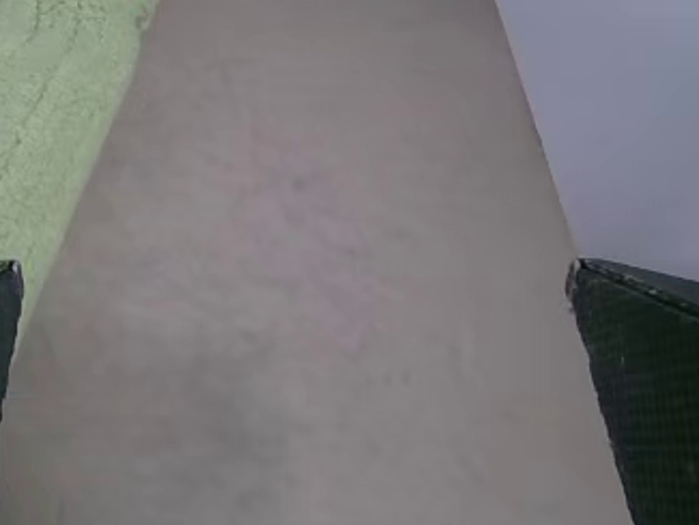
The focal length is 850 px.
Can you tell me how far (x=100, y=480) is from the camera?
0.17m

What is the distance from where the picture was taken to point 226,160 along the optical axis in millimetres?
236

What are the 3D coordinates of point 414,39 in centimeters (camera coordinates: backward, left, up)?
(-30.5, -2.2, 7.9)

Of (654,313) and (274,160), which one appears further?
(274,160)

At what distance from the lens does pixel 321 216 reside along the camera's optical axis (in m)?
0.24

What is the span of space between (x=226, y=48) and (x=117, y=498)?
14.8cm

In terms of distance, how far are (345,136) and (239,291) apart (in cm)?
7.3

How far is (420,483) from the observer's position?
199 millimetres

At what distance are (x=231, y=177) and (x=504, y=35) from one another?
14.5cm

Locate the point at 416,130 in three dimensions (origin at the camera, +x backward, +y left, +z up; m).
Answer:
(-0.276, -0.020, 0.042)

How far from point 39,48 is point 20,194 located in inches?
1.85

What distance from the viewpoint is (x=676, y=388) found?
0.278 feet

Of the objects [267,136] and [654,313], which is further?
[267,136]

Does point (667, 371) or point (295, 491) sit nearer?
point (667, 371)

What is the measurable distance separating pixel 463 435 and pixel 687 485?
130 mm

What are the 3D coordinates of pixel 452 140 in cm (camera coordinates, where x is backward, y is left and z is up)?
(-27.9, -3.2, 3.9)

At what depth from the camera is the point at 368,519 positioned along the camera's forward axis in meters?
0.19

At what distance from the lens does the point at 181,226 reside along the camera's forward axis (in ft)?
0.71

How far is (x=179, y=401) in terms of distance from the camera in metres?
0.19

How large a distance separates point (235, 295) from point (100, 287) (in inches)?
1.35

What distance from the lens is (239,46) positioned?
265 mm
